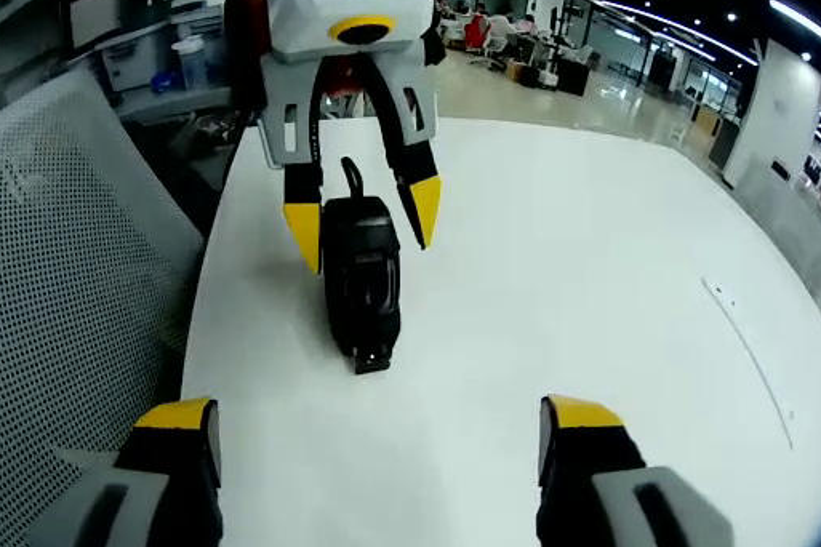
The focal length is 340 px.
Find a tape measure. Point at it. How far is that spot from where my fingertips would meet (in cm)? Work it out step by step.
Where the fingertips would meet: pixel (391, 397), depth ≈ 12.5 cm
Tape measure: pixel (362, 267), depth ≈ 19.0 cm
Ahead = object depth - fingertip depth = 19.0 - 12.5 = 6.5 cm
Right of the fingertips ≈ -1.5 cm
Down from the fingertips ≈ -4.8 cm
Total distance = √(ahead² + right² + down²) = √(6.5² + (-1.5)² + (-4.8)²) = 8.2 cm
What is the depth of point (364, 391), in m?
0.20
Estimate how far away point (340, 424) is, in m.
0.18
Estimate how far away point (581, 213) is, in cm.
37.8
